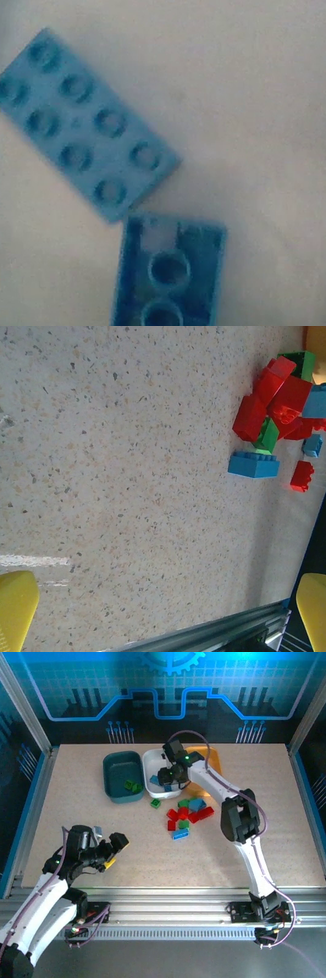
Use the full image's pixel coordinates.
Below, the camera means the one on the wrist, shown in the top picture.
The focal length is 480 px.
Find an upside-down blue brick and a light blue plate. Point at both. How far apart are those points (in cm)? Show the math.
Upside-down blue brick: pixel (164, 323), depth ~ 14.7 cm
Light blue plate: pixel (83, 125), depth ~ 15.8 cm
Gap in the image plane ~ 6.7 cm
Depth gap = 15.8 - 14.7 = 1.1 cm
Straight-line distance = sqrt(gap in the image plane**2 + depth gap**2) = sqrt(6.7**2 + 1.1**2) = 6.8 cm
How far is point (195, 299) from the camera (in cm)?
14.6
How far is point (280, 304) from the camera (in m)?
0.164
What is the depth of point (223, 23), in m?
0.173
